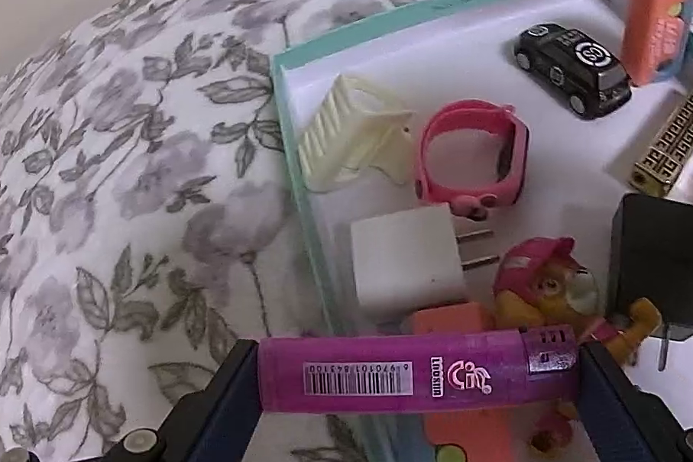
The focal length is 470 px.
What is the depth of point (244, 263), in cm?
22.6
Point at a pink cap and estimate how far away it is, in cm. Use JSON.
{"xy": [532, 255], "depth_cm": 16.2}
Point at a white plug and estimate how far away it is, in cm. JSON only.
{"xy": [411, 268], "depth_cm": 17.8}
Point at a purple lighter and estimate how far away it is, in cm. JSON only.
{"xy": [419, 376], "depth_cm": 10.6}
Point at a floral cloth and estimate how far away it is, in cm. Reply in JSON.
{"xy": [37, 172], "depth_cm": 30.2}
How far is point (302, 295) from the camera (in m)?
0.212
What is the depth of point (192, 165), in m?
0.265
